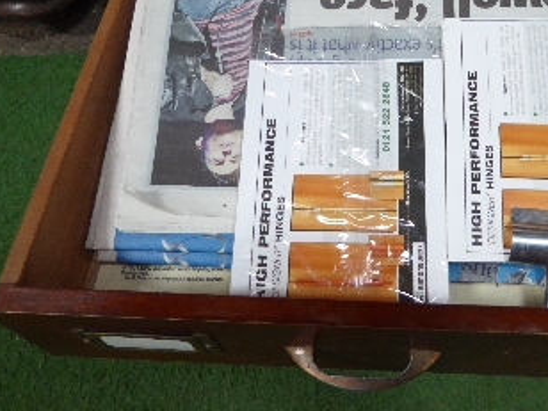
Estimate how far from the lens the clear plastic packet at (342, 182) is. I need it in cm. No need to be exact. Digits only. 68
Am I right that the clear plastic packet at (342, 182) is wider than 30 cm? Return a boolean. false
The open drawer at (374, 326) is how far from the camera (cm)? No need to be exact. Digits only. 58
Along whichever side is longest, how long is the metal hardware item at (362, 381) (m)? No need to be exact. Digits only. 0.09
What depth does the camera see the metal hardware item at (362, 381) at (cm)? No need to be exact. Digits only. 63
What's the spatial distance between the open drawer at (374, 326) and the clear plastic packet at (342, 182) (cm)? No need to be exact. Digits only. 13
